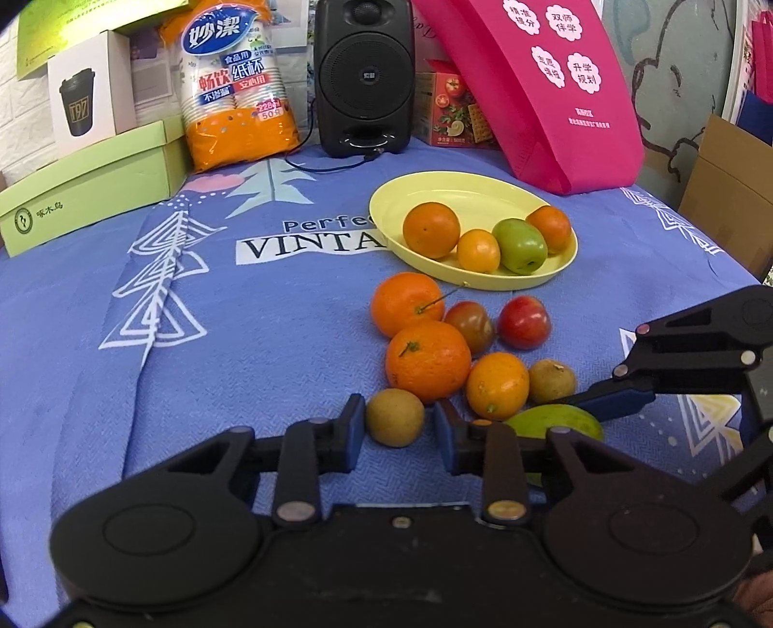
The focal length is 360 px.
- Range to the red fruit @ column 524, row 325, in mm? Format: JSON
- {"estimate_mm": 193}
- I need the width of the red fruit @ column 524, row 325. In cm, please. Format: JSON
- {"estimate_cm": 3}
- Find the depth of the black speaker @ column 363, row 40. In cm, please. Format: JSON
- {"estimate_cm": 34}
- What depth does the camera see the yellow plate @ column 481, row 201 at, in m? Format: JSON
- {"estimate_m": 0.36}
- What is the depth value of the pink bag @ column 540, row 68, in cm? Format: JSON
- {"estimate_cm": 37}
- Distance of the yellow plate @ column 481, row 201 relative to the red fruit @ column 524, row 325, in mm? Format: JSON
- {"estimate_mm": 210}
